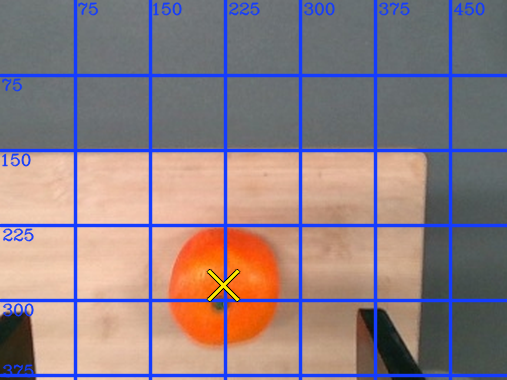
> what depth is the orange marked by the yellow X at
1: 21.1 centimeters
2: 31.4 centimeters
2
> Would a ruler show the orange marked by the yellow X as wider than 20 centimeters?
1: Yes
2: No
2
